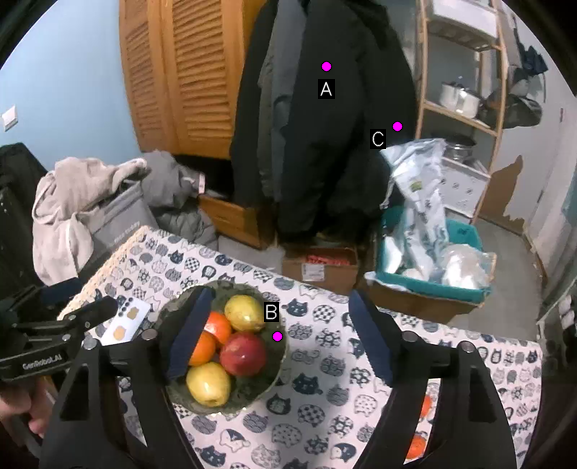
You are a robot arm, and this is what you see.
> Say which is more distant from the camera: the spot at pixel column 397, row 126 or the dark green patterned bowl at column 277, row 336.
The spot at pixel column 397, row 126.
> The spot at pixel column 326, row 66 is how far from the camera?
Around 38.6 centimeters.
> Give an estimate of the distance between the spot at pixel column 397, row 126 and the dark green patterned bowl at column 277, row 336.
Around 54.9 centimeters.
